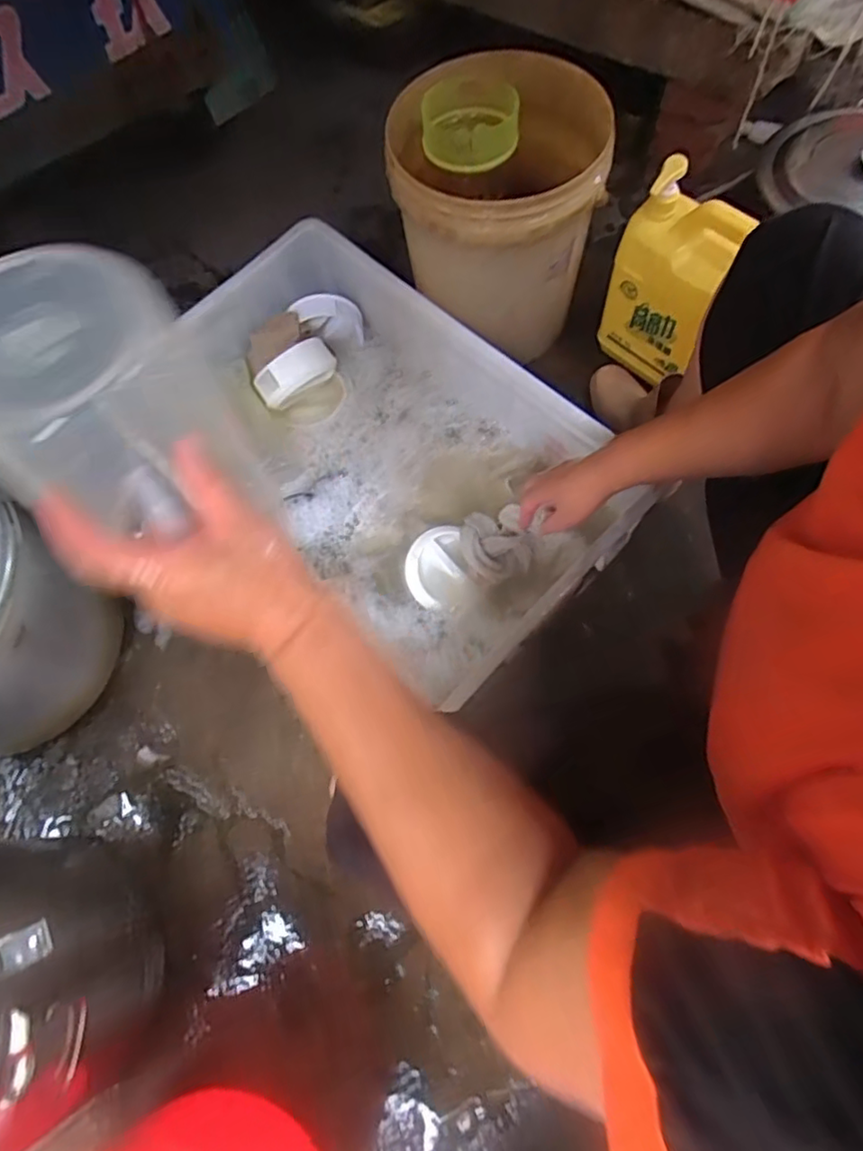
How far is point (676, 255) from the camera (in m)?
0.838
